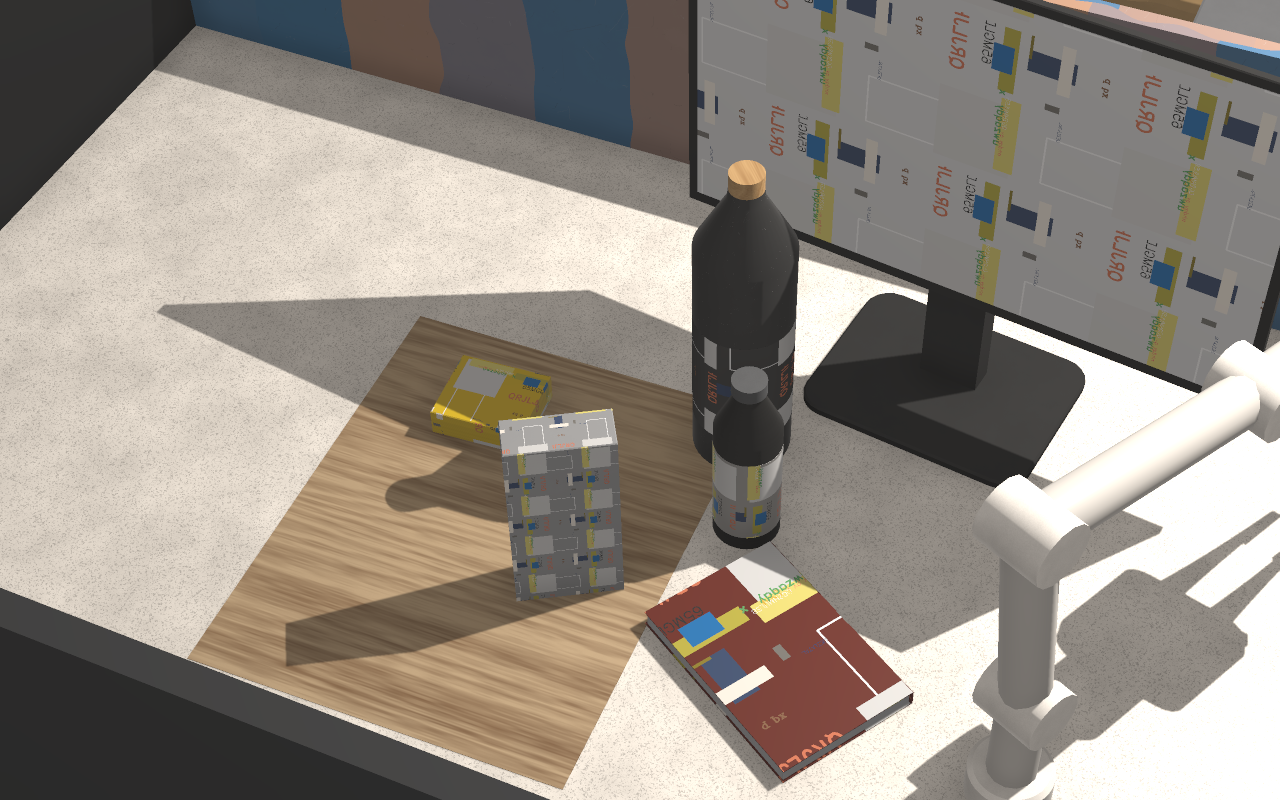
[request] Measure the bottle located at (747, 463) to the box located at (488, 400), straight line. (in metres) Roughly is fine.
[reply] Straight line: 0.3 metres.
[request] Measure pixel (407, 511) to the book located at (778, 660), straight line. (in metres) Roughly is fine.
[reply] Straight line: 0.4 metres.
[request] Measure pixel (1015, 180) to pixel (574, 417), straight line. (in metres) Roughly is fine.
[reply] Straight line: 0.4 metres.
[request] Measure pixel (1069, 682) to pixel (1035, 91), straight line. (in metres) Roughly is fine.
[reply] Straight line: 0.5 metres.
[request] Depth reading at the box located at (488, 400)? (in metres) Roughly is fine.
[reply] Roughly 1.9 metres.
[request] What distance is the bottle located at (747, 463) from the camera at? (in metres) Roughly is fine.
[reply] That's 1.7 metres.
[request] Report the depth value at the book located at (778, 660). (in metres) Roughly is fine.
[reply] Roughly 1.7 metres.
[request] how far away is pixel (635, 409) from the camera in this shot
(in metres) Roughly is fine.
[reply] The camera is 1.9 metres from pixel (635, 409).
